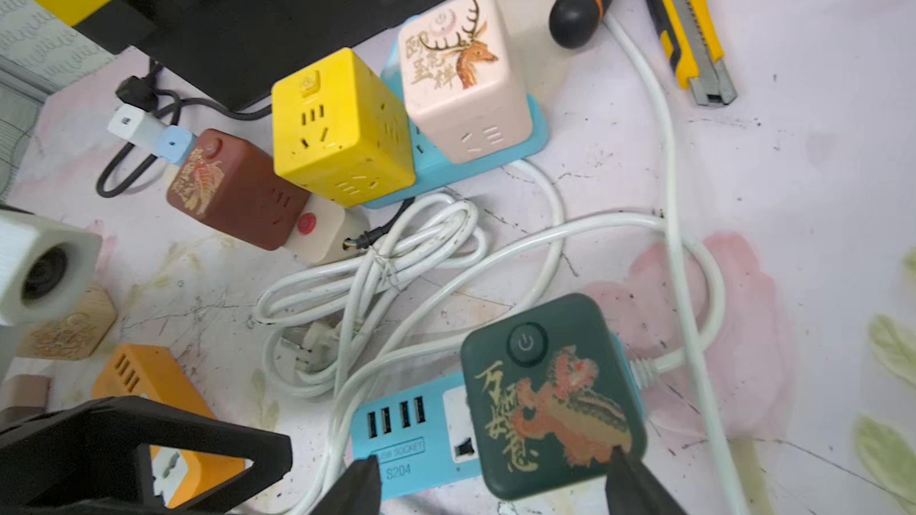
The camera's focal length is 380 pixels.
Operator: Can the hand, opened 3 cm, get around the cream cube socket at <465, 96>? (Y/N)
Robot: N
